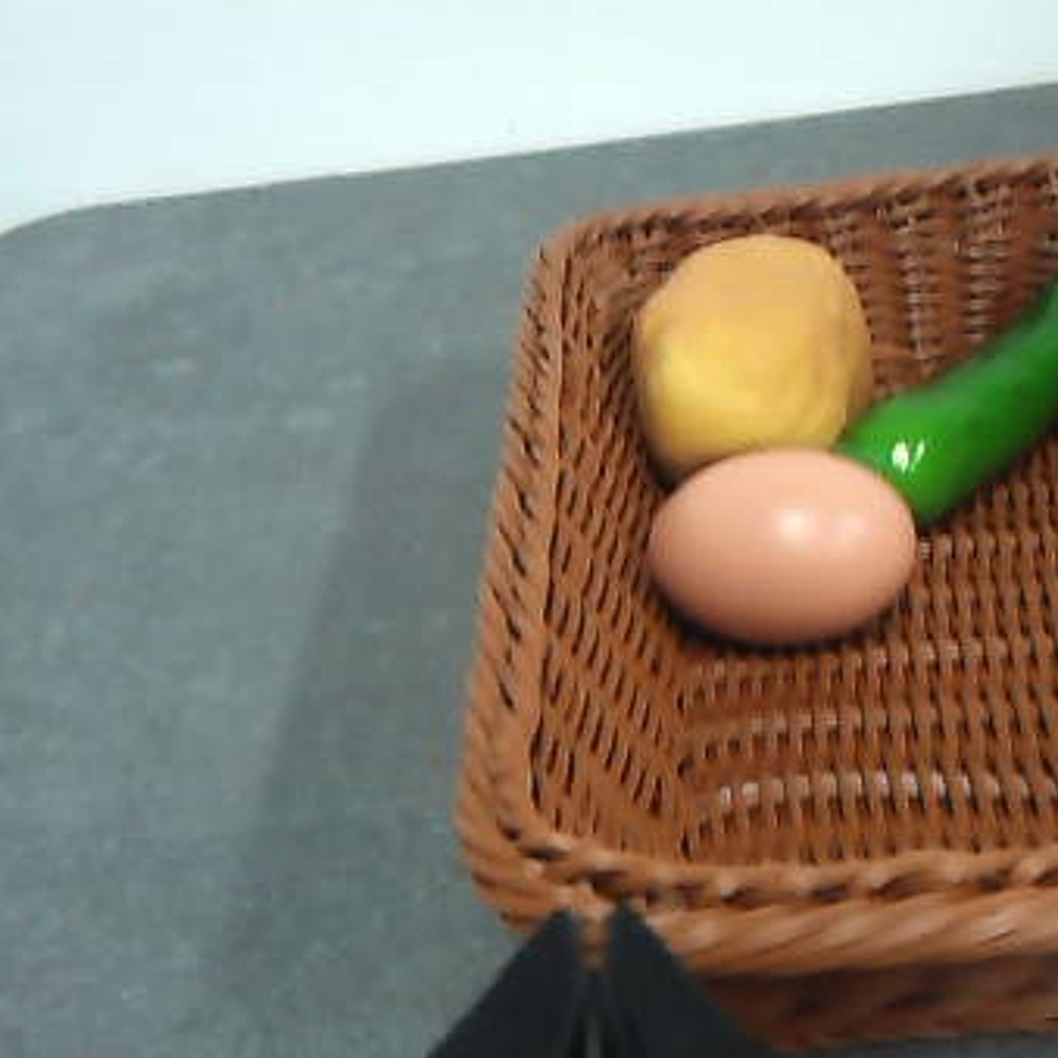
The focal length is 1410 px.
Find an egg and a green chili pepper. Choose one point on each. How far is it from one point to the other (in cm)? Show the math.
Egg: pixel (781, 544), depth ≈ 30.4 cm
Green chili pepper: pixel (950, 435), depth ≈ 34.7 cm
Difference across the image ≈ 5.5 cm
Depth difference = 34.7 - 30.4 = 4.3 cm
Distance = √(difference across the image² + depth difference²) = √(5.5² + 4.3²) = 7.0 cm
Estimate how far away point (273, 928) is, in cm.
28.7
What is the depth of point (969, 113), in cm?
67.6
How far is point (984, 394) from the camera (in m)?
0.36
